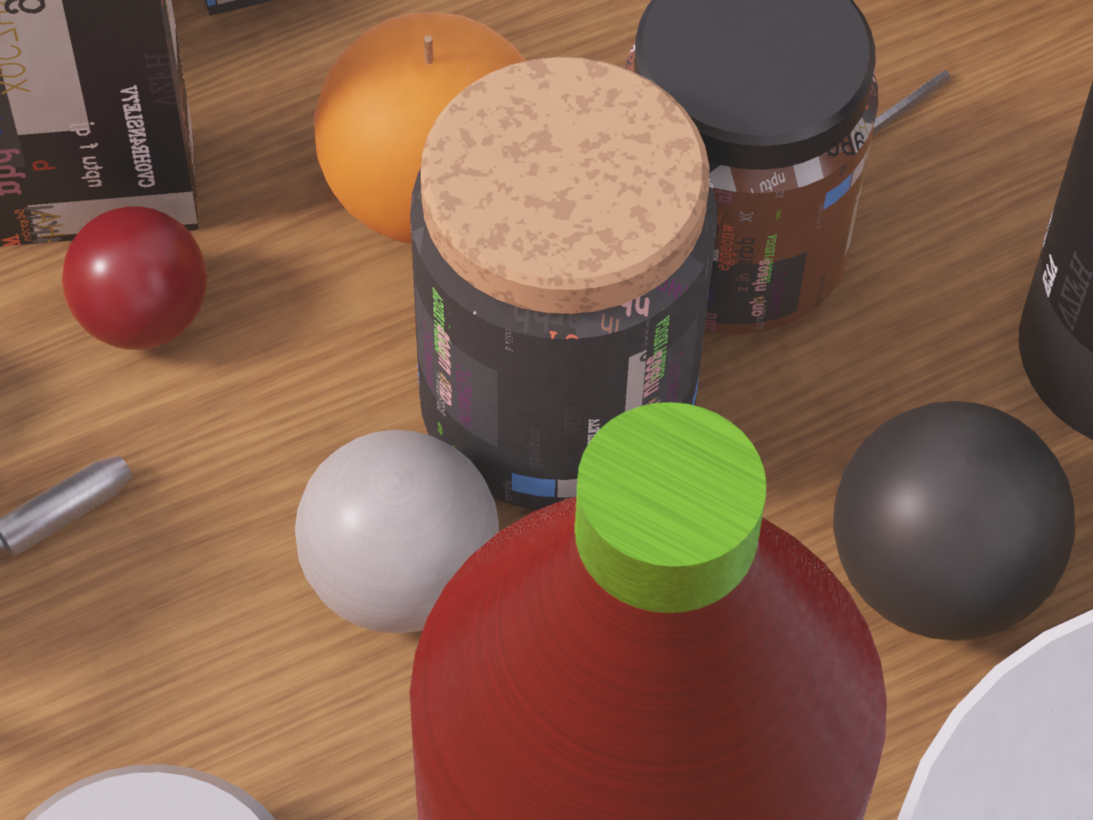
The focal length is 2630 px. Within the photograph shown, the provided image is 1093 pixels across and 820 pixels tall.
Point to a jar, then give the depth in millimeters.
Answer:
(556, 266), 672 millimeters

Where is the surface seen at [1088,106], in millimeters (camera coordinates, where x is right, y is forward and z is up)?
(146, 708, 82)

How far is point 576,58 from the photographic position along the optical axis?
2.323 ft

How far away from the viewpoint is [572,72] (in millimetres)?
706

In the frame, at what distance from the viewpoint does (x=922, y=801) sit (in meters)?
0.658

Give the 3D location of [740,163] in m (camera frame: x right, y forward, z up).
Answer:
(0.054, 0.729, 0.068)

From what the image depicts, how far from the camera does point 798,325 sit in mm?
806

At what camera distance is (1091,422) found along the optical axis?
2.556ft

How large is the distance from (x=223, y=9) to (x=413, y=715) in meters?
0.436

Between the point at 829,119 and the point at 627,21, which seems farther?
the point at 627,21

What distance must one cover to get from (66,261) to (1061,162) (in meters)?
0.315

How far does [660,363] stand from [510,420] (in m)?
0.045

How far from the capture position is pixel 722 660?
17.14 inches

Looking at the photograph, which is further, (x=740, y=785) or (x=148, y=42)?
(x=148, y=42)

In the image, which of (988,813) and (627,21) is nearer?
(988,813)

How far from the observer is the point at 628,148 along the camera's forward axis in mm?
693

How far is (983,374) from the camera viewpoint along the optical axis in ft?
2.615

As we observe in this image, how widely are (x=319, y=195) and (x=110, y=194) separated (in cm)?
6.8
